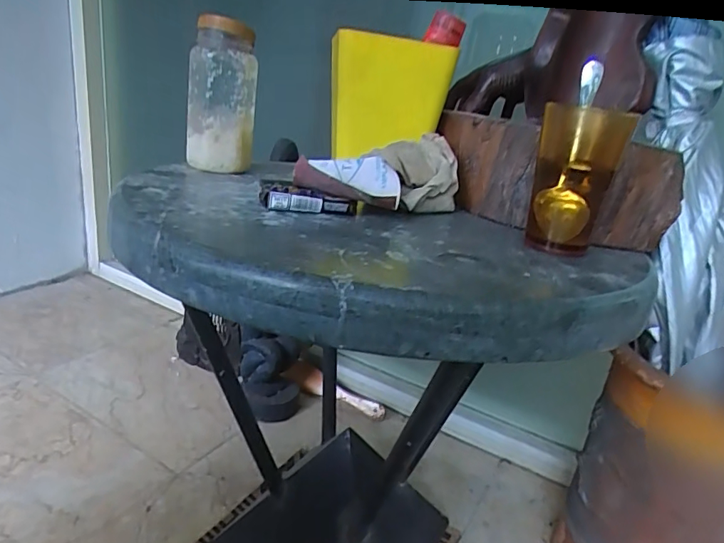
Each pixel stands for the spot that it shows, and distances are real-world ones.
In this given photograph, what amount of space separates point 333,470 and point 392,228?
1.130 feet

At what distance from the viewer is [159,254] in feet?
1.127

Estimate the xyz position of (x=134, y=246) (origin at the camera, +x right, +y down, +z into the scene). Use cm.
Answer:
(-16.2, -1.7, 36.1)

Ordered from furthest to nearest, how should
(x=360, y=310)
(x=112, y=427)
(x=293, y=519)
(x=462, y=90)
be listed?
(x=112, y=427) > (x=462, y=90) > (x=293, y=519) > (x=360, y=310)

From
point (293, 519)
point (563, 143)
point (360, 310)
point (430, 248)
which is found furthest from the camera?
point (293, 519)

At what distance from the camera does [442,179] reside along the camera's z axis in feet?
1.744

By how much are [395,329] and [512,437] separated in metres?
0.688

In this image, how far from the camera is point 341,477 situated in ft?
2.058

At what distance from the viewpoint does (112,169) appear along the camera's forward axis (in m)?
1.273

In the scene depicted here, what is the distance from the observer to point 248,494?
753 millimetres

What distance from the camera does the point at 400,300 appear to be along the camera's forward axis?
12.01 inches

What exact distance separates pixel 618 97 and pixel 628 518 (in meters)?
0.481

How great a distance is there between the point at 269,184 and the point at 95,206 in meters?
0.973

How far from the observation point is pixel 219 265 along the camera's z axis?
32.4 centimetres

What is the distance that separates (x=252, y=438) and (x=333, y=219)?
0.322 meters

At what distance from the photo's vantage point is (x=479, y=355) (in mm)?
321

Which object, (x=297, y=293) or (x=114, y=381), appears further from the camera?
(x=114, y=381)

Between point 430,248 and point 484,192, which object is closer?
point 430,248

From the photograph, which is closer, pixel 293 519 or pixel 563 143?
pixel 563 143

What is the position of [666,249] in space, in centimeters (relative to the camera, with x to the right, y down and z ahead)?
(33.0, -2.4, 55.0)

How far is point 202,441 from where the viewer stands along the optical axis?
2.771 ft

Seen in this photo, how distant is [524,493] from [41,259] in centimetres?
129.1

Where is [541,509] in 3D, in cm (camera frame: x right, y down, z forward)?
(28.3, 37.5, 80.0)
